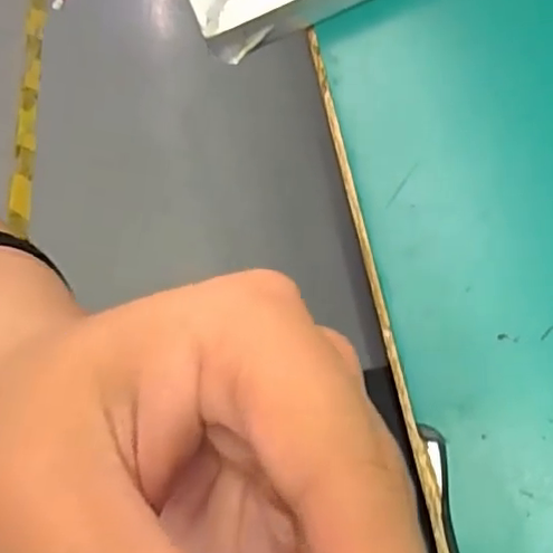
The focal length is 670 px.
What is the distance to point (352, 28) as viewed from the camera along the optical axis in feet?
1.017

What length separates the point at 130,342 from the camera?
141mm

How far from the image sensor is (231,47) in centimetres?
29.9

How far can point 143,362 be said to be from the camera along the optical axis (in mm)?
138

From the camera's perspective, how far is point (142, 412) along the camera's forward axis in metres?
0.136
